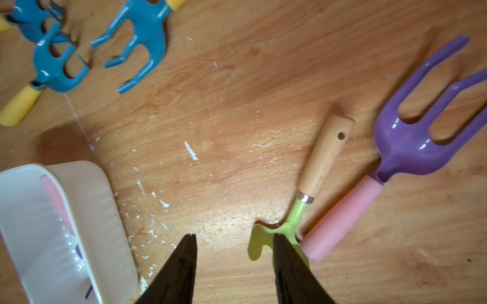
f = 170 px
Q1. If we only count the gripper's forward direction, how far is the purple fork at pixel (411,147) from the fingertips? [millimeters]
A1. 83 mm.

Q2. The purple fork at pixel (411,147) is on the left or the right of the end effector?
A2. Right.

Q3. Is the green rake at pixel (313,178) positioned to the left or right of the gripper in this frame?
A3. Right.

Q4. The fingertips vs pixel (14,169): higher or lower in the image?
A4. Lower.

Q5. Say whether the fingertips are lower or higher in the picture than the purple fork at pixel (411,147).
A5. Lower.

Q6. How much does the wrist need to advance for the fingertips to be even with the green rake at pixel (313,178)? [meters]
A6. 0.079 m.

